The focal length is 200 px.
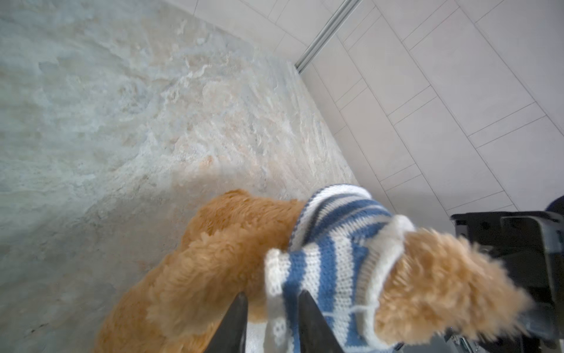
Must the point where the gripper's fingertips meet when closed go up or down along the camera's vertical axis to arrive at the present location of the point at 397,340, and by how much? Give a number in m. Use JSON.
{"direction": "down", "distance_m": 0.020}

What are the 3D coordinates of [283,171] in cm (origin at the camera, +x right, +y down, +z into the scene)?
(2.5, -3.5, 45.2)

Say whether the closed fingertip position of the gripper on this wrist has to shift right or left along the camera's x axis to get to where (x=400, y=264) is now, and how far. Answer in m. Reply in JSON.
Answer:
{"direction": "right", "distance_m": 0.063}

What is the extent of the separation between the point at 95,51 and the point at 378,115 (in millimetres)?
755

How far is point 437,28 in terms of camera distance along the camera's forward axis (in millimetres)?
566

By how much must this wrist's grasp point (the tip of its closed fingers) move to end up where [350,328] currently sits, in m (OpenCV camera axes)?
(0.038, 0.012, 0.000)

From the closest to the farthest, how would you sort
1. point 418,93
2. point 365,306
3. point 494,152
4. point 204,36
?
point 365,306, point 204,36, point 494,152, point 418,93

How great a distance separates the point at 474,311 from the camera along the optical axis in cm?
8.7

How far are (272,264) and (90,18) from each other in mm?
453

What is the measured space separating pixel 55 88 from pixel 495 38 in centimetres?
90.2

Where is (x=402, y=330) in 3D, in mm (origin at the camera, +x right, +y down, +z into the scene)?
(64, 65, 96)

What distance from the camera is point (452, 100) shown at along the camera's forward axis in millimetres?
568

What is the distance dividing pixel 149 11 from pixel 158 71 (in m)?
0.157

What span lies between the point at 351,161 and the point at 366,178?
84mm

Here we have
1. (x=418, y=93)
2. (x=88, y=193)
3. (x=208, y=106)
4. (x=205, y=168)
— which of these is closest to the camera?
(x=88, y=193)

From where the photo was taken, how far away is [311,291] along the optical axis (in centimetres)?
9.2

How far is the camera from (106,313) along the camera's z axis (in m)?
0.184

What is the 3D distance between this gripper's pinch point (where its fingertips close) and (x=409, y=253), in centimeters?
7.2

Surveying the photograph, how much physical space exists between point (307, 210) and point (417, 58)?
750 millimetres

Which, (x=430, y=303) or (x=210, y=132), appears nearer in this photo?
(x=430, y=303)

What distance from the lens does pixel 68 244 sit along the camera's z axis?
0.187m

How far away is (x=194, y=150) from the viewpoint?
32.3 cm

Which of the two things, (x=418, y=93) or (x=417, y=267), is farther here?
(x=418, y=93)

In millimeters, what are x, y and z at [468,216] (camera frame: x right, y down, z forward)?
(180, 24, 180)

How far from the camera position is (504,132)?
515mm

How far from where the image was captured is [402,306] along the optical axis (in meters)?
0.093

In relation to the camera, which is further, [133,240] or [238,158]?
[238,158]
